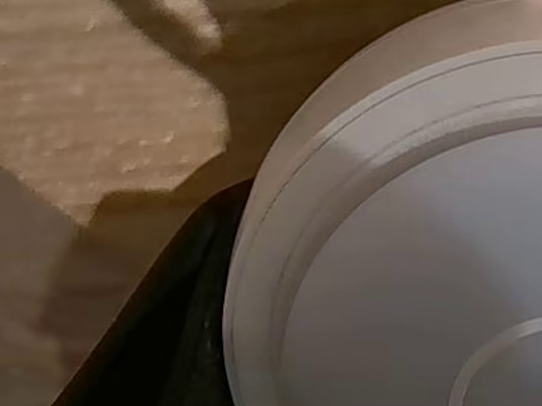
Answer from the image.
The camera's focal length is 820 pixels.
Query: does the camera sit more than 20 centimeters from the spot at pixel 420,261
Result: No
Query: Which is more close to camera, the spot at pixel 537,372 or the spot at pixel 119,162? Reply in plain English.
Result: The spot at pixel 537,372 is in front.
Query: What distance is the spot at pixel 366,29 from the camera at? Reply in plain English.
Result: Somewhere near 13.0 centimeters.
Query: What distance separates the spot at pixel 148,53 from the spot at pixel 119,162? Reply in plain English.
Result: 2.0 centimeters or so.
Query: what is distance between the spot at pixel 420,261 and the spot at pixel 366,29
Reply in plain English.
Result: ~5.4 centimeters
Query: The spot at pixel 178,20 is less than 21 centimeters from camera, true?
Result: Yes
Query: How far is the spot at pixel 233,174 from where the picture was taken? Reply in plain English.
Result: 14.6 centimeters, roughly.
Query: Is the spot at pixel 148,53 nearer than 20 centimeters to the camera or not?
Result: Yes
